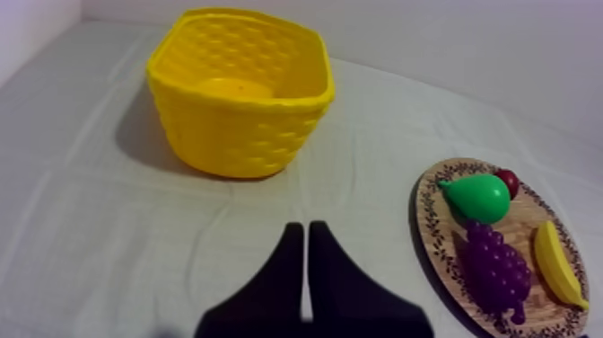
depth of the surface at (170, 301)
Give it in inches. 10.2 inches
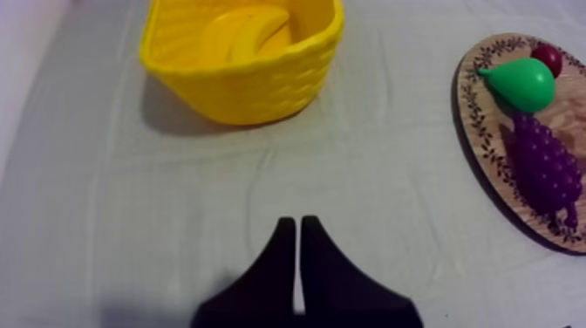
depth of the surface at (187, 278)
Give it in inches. 11.5 inches
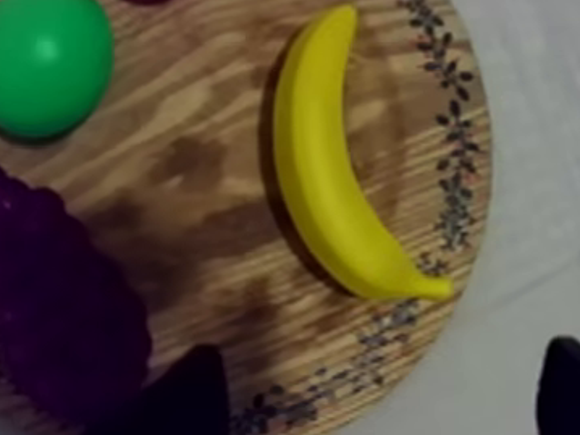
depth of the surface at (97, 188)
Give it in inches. 11.8 inches
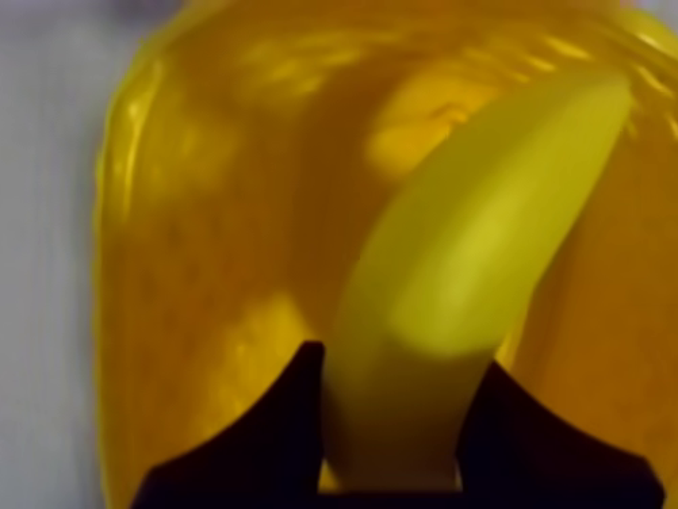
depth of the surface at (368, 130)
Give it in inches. 7.9 inches
